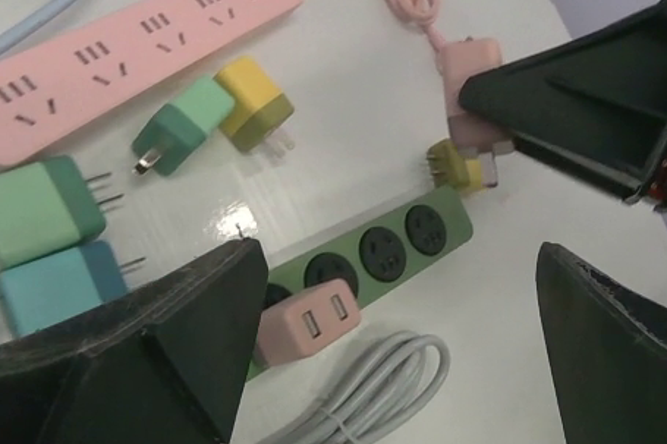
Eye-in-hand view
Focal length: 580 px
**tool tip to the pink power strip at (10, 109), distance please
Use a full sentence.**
The pink power strip at (10, 109) sits 21.7 cm from the gripper's fingertips.

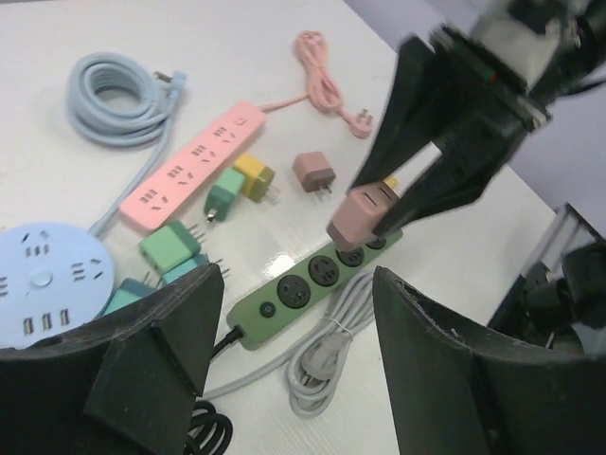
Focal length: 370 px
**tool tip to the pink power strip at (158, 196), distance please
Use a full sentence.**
The pink power strip at (158, 196) sits 27.6 cm from the gripper's fingertips.

